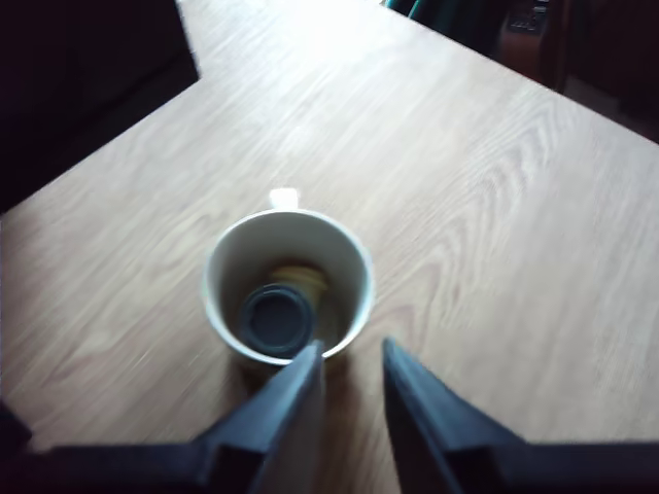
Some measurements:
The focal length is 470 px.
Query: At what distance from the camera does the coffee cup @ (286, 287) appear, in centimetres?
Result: 28.5 centimetres
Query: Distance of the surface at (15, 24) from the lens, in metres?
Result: 0.161 metres
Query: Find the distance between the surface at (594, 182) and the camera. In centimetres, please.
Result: 37.5 centimetres
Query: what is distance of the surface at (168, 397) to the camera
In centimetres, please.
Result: 27.0 centimetres
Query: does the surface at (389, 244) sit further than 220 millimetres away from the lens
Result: Yes
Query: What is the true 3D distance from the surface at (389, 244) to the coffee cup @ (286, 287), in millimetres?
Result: 87 millimetres
